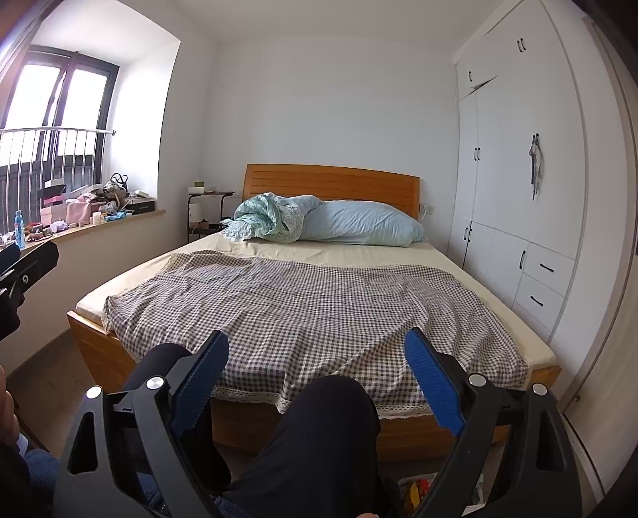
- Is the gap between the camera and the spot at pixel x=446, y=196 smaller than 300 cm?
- Yes.
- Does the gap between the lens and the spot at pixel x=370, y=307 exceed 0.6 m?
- Yes.
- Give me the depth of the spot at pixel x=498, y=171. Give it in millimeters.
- 1433 mm.
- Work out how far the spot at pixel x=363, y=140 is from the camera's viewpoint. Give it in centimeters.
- 222.0 cm.
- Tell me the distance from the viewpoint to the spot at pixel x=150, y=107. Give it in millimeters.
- 1539 mm.
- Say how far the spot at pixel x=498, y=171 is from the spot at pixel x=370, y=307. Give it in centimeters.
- 162.1 cm.
